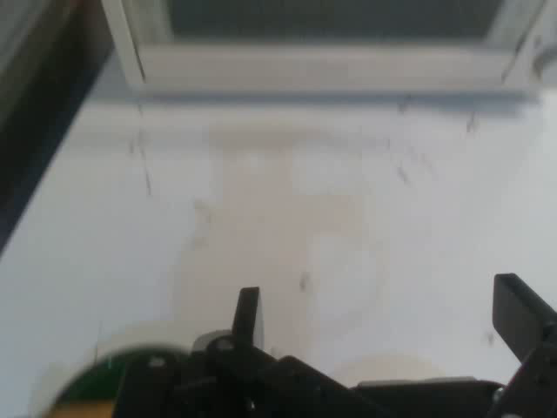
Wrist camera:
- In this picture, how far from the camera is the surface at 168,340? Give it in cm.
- Around 45.5 centimetres.
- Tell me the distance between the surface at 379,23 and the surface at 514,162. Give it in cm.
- Around 20.4 centimetres.
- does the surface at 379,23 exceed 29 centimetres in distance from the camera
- Yes.
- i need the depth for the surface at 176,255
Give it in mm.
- Around 494 millimetres.
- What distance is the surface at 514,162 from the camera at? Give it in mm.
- Around 563 millimetres.
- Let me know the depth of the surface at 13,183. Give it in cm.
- Around 73.8 centimetres.
